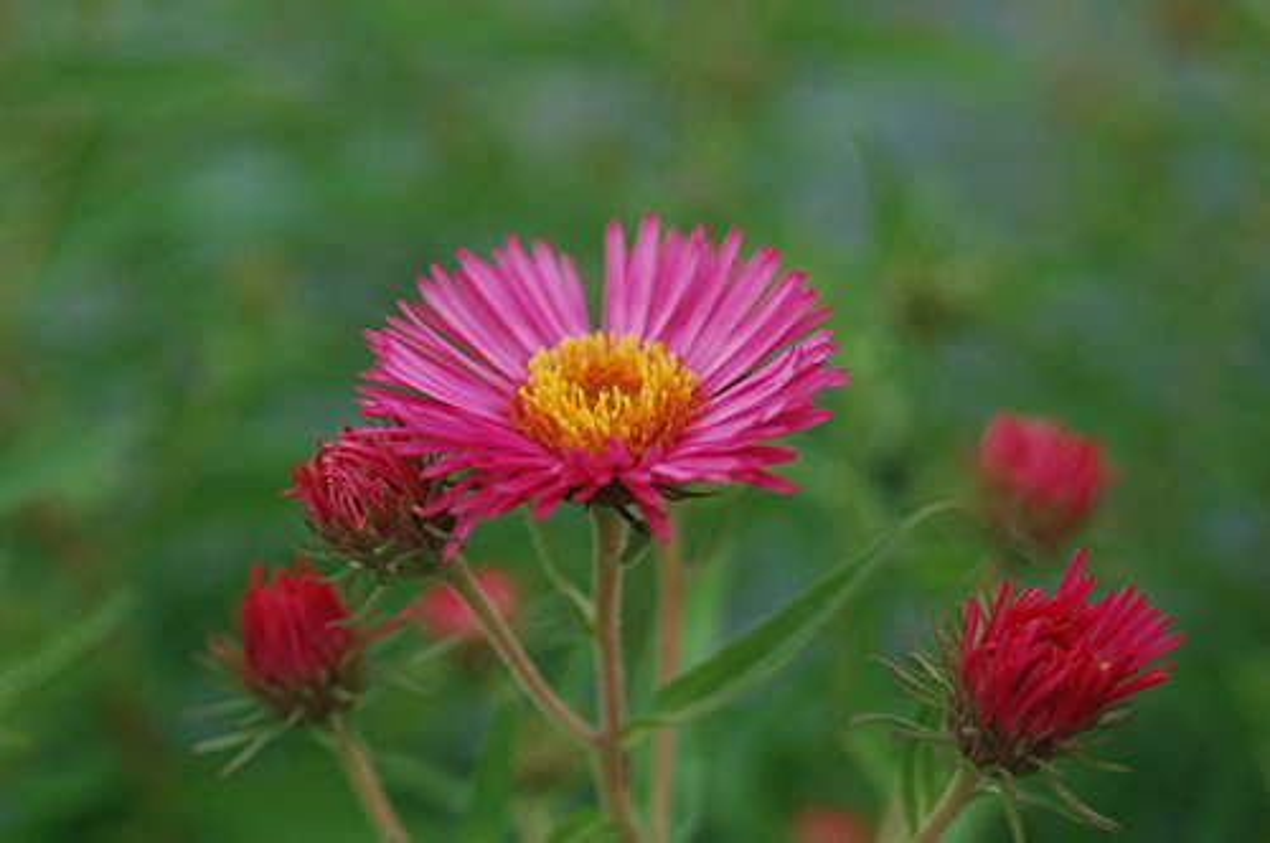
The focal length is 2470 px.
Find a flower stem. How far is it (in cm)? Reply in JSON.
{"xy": [516, 656], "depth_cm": 20.8}
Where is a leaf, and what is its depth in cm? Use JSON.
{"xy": [770, 638], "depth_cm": 20.7}
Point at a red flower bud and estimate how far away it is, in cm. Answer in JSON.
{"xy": [1047, 669], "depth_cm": 19.2}
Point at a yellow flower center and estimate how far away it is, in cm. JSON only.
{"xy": [605, 394], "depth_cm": 21.7}
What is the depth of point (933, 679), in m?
0.203
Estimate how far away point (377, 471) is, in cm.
19.8
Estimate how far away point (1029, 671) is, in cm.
19.3
